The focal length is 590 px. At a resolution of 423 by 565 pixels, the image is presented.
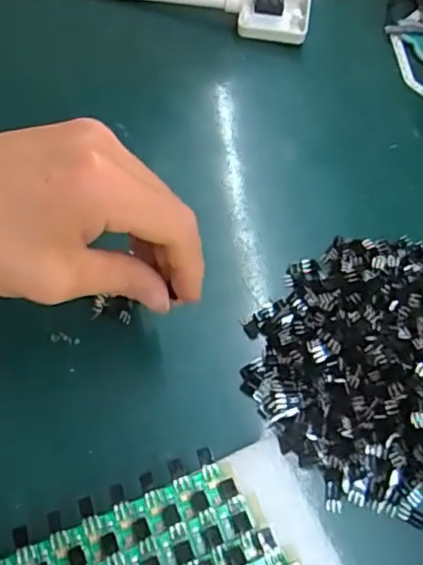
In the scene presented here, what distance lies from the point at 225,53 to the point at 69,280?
0.811 ft

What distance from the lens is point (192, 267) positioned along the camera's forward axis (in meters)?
0.236

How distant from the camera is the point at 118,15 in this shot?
40.0 cm

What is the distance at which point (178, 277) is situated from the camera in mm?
242

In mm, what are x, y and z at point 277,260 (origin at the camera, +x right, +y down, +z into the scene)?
(36, -12, 319)

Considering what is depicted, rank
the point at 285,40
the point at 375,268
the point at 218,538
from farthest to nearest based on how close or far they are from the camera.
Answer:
the point at 285,40, the point at 375,268, the point at 218,538

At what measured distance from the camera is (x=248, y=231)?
1.059ft

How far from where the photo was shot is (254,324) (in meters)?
0.295

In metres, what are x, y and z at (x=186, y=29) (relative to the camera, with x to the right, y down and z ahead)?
(-0.017, -0.178, 0.401)

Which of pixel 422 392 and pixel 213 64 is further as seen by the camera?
pixel 213 64

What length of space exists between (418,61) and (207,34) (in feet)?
0.499

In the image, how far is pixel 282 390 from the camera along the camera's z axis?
0.898 feet

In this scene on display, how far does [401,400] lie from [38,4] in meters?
0.343

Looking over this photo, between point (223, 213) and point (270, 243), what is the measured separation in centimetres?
3.1

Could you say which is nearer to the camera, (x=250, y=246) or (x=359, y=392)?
(x=359, y=392)

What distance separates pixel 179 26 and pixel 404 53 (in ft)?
0.529

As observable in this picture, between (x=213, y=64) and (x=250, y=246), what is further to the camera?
(x=213, y=64)

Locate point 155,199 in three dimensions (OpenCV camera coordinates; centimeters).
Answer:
(-2.0, -3.0, 21.0)

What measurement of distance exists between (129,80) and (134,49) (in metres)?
0.022

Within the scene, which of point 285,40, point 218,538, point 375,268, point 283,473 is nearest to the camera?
point 218,538

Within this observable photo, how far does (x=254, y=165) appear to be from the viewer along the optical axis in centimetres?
34.4

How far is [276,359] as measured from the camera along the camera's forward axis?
0.925ft

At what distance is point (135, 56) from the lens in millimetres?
408
